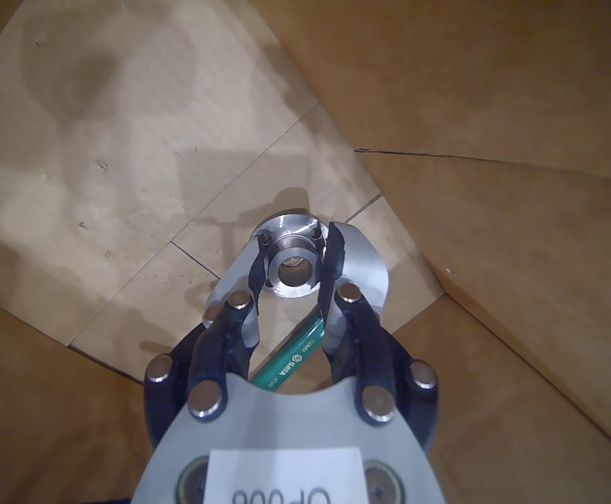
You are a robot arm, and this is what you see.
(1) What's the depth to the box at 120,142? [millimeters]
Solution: 105
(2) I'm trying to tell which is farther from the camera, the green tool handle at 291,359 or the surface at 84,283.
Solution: green tool handle at 291,359
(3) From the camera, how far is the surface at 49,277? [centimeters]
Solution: 12.5
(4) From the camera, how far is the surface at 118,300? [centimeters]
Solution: 14.1
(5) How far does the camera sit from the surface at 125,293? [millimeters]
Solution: 139
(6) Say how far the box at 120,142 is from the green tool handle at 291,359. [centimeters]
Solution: 16.9
